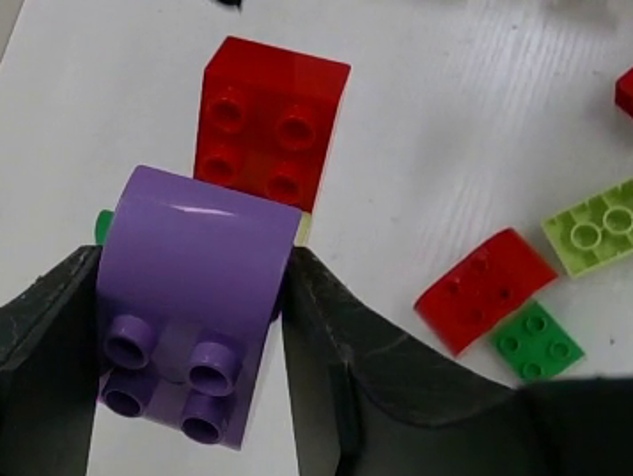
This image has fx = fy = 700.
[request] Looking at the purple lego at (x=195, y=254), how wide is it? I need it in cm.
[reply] About 3.1 centimeters across.
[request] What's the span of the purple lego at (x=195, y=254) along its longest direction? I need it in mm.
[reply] Best guess, 47 millimeters.
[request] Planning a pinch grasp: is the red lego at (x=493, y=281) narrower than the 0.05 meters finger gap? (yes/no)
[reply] yes
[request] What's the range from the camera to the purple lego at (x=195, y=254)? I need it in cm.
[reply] The depth is 11.9 centimeters.
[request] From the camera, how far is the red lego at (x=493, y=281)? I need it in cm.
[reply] That's 32.0 centimeters.
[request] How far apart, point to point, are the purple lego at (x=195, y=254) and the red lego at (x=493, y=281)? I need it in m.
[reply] The distance is about 0.242 meters.
